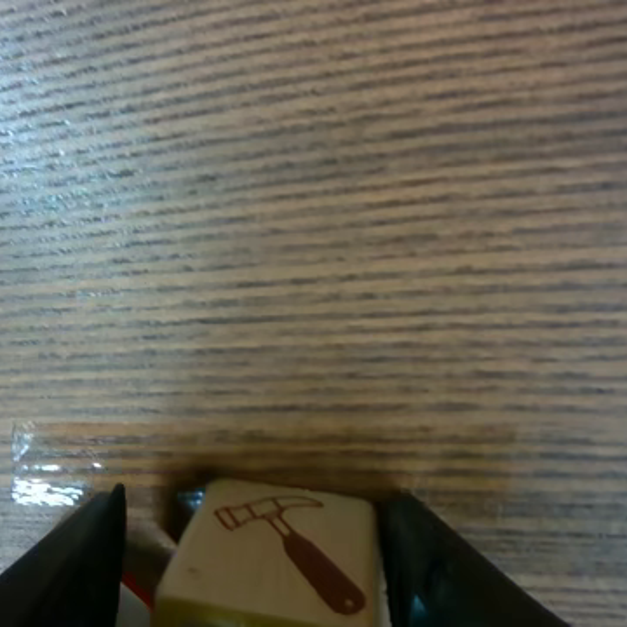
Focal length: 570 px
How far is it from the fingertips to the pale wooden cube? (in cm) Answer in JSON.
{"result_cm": 1.4}
